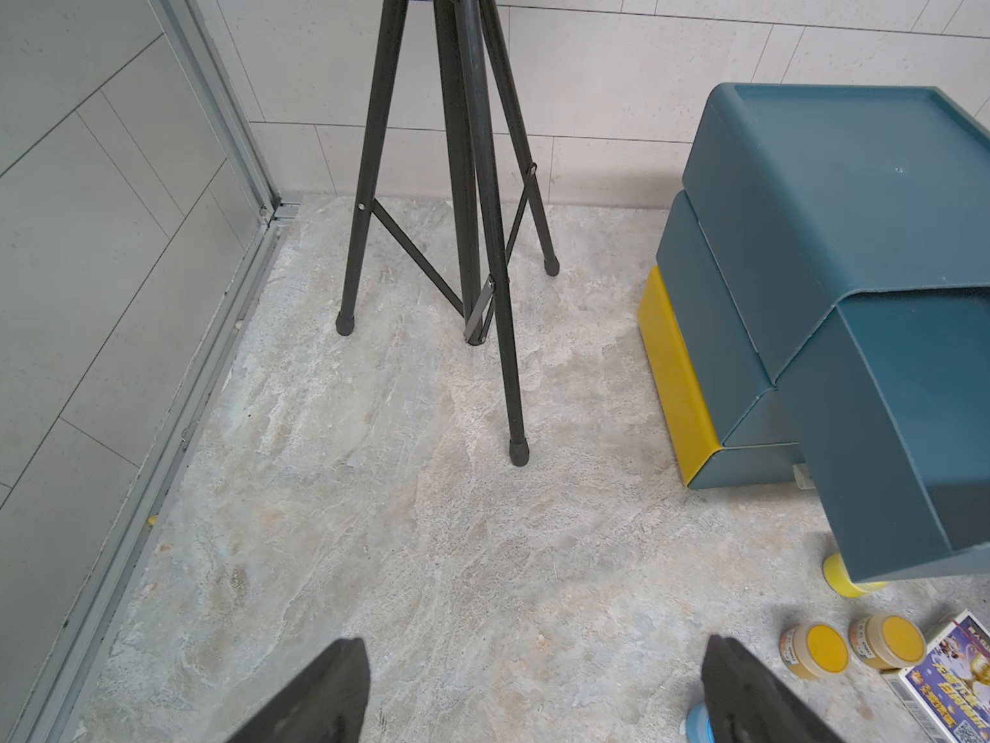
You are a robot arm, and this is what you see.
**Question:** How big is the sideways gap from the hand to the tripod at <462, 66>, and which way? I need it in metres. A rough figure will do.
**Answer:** 0.04 metres left

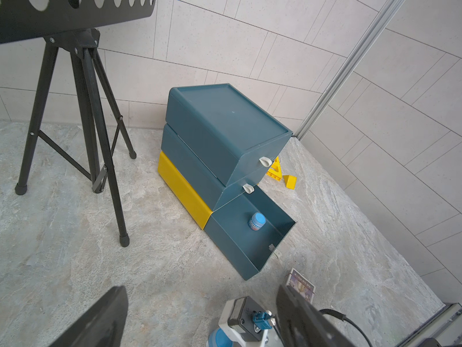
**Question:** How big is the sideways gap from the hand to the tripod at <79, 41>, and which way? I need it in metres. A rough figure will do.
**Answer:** 0.14 metres left

